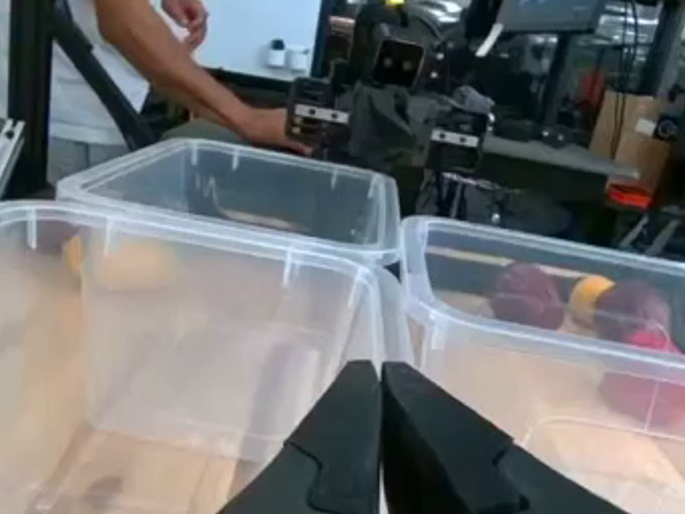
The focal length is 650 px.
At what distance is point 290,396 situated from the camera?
363 millimetres

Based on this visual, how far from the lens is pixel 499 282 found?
1.390 ft

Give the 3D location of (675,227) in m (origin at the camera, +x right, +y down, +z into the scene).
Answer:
(1.253, -0.107, 2.465)

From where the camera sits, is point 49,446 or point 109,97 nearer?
point 49,446

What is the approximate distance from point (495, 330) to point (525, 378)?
0.083ft

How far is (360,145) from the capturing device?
56.5cm

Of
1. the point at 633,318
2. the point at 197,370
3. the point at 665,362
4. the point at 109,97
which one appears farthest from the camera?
the point at 109,97

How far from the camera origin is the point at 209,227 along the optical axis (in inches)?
12.45

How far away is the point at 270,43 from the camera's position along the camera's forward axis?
346.1 cm

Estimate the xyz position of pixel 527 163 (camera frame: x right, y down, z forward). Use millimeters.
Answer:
(308, -155, 1096)

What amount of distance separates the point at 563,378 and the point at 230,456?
0.213m

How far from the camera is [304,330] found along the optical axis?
1.096 ft

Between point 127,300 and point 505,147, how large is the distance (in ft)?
3.020

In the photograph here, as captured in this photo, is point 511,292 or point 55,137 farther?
point 55,137

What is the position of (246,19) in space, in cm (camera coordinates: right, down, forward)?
(-50.3, -123.7, 341.3)

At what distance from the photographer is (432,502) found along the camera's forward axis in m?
0.072

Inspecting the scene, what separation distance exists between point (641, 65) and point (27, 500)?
3377mm

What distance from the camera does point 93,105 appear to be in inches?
30.65

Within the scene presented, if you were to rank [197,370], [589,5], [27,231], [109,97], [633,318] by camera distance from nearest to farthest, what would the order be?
[27,231], [197,370], [633,318], [109,97], [589,5]

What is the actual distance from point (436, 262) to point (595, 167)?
799 mm

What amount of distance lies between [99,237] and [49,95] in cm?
48.6

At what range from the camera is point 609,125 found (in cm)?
270.7

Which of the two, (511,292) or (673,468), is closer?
(673,468)
